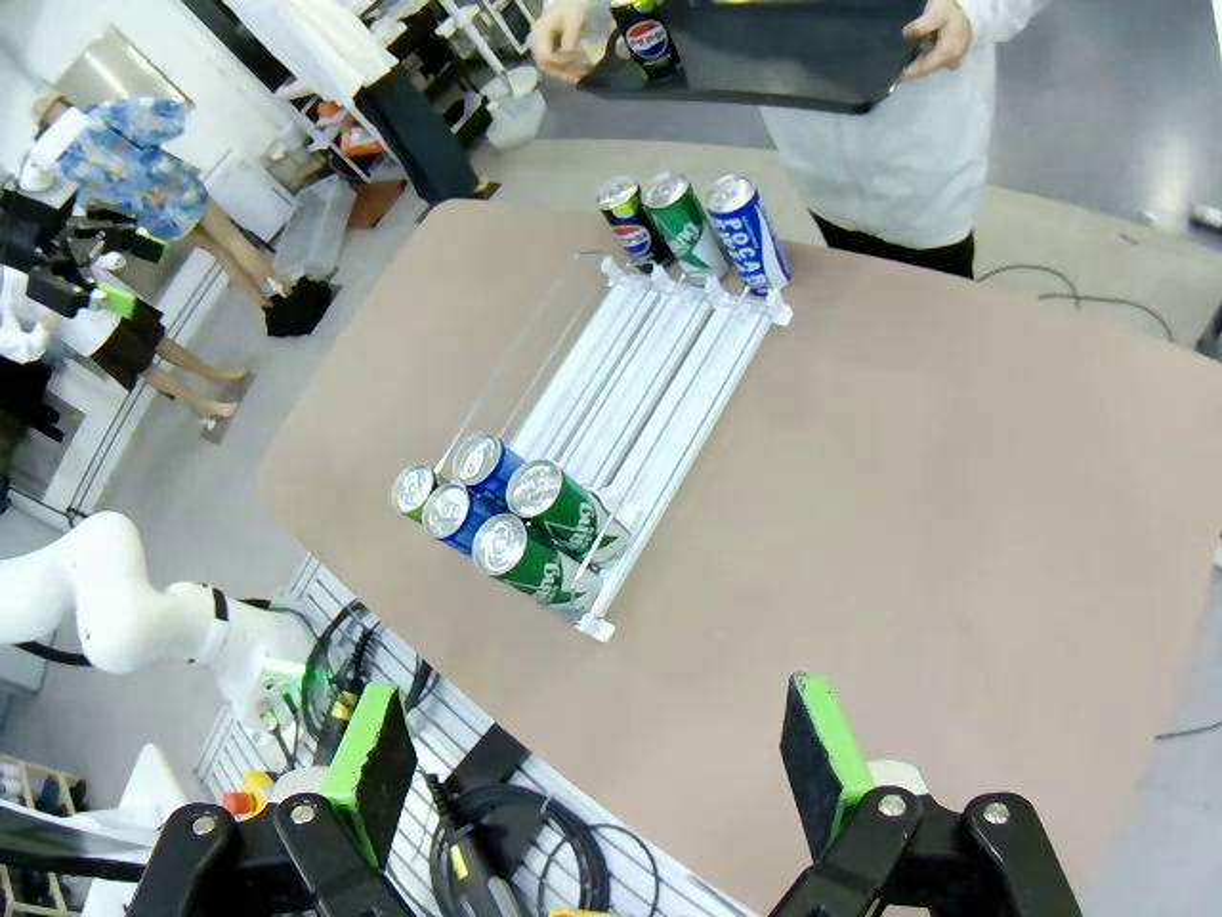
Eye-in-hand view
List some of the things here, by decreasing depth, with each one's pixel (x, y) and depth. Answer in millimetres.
1. white can rack: [634, 386]; 735 mm
2. green soda can: [671, 201]; 654 mm
3. green soda can: [411, 490]; 649 mm
4. blue soda can: [736, 211]; 615 mm
5. blue soda can: [482, 463]; 595 mm
6. blue soda can: [453, 514]; 585 mm
7. green soda can: [569, 514]; 564 mm
8. green soda can: [505, 549]; 543 mm

